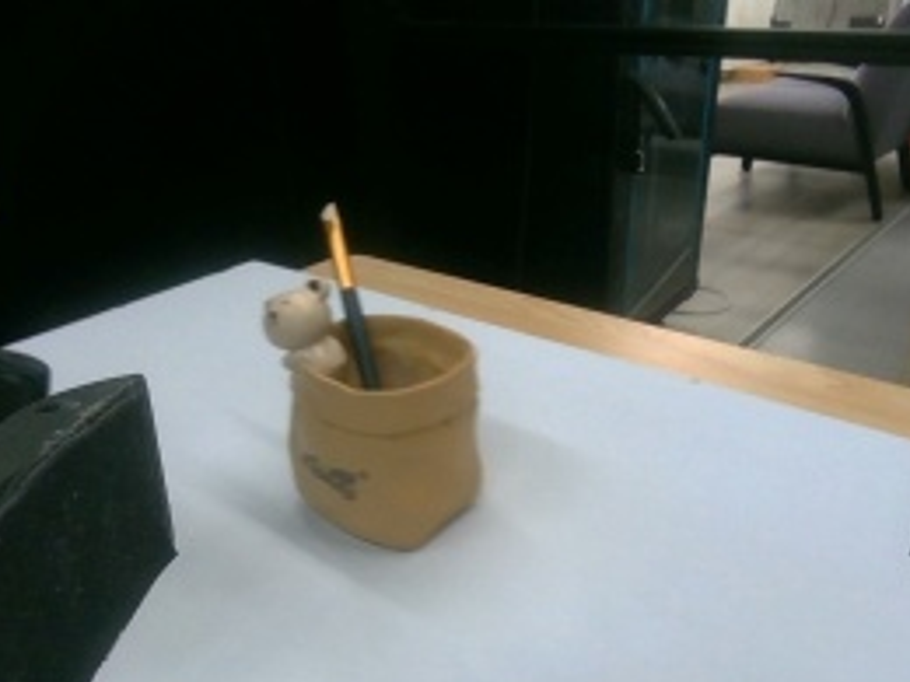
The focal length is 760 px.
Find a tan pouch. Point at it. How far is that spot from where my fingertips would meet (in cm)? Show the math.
Where the fingertips would meet: pixel (549, 463), depth ≈ 11.2 cm
Tan pouch: pixel (383, 449), depth ≈ 29.1 cm
Ahead = object depth − fingertip depth = 29.1 − 11.2 = 17.9 cm
Right of the fingertips ≈ -4.9 cm
Down from the fingertips ≈ 0.5 cm
Total distance = √(ahead² + right² + down²) = √(17.9² + (-4.9)² + 0.5²) = 18.6 cm
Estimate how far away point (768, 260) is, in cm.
265.2
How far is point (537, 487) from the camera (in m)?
0.36
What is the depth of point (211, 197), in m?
1.14
